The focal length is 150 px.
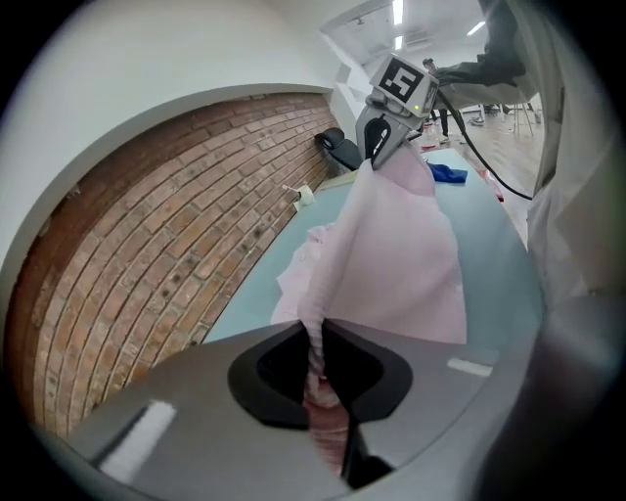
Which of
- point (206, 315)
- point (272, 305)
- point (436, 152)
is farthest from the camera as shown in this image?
point (436, 152)

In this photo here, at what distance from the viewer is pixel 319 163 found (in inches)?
38.88

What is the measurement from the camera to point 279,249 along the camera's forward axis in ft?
1.948

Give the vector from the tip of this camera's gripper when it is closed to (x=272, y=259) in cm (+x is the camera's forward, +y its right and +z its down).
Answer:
(44.9, -16.3, -0.8)

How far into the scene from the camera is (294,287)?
0.364 metres

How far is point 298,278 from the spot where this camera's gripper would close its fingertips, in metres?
0.275

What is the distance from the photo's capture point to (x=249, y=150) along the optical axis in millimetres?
591

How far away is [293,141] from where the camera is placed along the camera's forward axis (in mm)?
807

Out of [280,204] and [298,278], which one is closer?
[298,278]

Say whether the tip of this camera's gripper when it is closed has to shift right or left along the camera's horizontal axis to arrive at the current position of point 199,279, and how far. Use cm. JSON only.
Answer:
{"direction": "left", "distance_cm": 40.2}

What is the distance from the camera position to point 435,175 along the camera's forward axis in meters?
0.380

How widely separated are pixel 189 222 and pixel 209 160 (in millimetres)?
259

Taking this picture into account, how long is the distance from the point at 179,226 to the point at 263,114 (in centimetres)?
73.7

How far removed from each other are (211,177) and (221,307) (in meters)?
0.500

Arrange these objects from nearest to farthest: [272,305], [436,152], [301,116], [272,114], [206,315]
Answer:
[272,305], [206,315], [436,152], [272,114], [301,116]

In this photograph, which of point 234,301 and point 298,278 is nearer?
point 298,278

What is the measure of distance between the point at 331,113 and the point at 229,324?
1.883 metres

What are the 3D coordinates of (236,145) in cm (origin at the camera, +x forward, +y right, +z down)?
(54.0, -34.2, -46.1)

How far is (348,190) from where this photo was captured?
0.661 meters

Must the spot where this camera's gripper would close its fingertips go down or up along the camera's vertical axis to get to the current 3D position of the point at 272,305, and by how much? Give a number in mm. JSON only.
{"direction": "down", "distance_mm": 103}

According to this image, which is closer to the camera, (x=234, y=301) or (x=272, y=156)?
(x=234, y=301)

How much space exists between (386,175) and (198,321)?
0.693 meters

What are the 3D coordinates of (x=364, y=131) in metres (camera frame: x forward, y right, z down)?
(0.224, 0.096, -0.216)

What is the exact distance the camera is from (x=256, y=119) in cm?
60.9

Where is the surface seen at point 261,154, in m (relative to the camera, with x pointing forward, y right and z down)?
(0.641, -0.253, -0.468)

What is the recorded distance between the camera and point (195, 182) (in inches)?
16.81

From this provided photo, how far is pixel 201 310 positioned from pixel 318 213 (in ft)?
1.969
